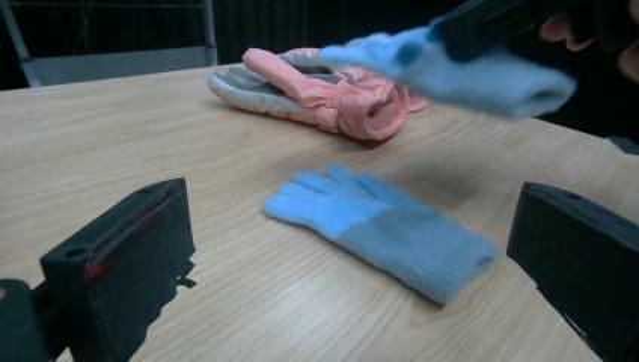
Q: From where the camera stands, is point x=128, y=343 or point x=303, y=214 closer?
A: point x=128, y=343
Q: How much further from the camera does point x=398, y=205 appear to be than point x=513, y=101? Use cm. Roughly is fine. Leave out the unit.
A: 4
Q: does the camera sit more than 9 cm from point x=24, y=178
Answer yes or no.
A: yes
